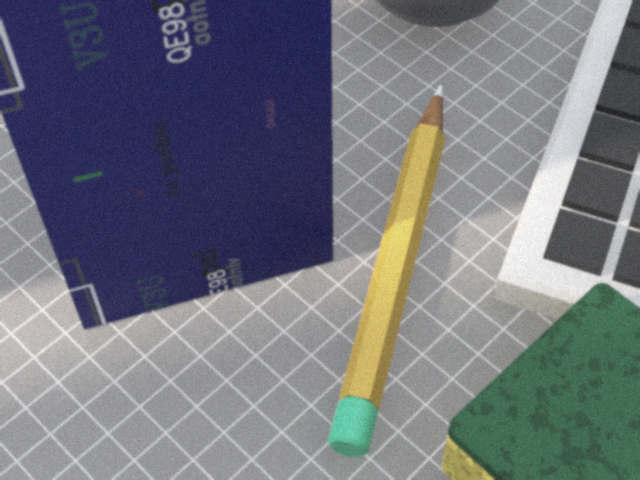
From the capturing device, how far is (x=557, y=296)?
290mm

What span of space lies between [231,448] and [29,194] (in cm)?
10.5

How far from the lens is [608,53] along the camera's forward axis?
338 millimetres

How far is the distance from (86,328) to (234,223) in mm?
54

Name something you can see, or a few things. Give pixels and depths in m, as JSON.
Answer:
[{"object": "pencil", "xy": [388, 287], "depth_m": 0.295}]

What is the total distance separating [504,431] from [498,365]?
42 mm

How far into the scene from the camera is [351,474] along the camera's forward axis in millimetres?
275

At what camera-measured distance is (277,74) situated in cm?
24.2

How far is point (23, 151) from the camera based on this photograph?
0.237m

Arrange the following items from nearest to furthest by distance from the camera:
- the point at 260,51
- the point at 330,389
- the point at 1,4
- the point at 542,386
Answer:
the point at 1,4, the point at 260,51, the point at 542,386, the point at 330,389

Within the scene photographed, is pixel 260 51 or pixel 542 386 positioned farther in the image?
pixel 542 386

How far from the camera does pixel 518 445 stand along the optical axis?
9.85 inches

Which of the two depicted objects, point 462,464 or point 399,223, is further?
point 399,223

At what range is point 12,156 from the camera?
0.336 meters

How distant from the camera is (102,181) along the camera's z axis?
0.253 meters

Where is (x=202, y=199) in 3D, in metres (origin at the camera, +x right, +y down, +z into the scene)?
(-0.029, -0.010, 0.270)

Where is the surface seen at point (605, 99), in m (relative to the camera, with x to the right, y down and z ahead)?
(0.085, -0.042, 0.323)

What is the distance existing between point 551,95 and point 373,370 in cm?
12.0
